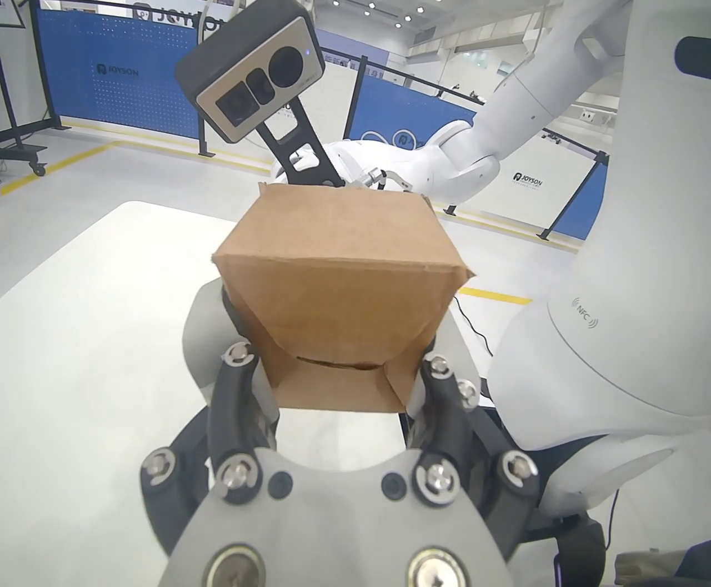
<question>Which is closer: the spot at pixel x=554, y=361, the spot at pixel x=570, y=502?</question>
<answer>That would be the spot at pixel x=554, y=361.</answer>
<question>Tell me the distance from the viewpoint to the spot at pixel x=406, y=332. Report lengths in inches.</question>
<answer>The spot at pixel x=406, y=332 sits about 3.7 inches away.</answer>
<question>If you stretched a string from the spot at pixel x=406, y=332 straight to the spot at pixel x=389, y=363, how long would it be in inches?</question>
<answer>Best guess: 0.7 inches.</answer>
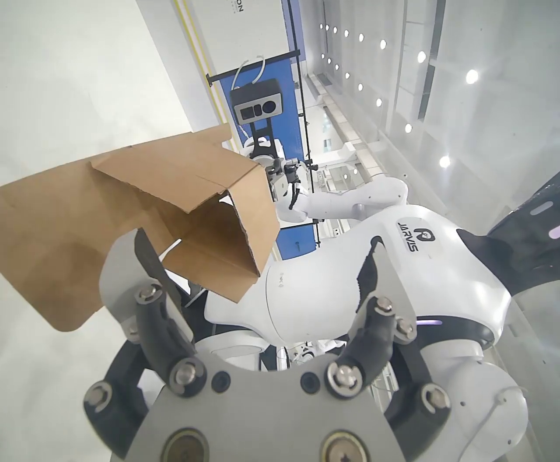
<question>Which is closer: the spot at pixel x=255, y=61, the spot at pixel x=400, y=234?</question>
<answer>That would be the spot at pixel x=400, y=234.</answer>
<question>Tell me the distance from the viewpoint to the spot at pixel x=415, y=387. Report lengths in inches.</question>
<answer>The spot at pixel x=415, y=387 sits about 2.4 inches away.</answer>
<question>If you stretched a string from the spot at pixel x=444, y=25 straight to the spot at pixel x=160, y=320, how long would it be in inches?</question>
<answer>Best guess: 237.6 inches.</answer>
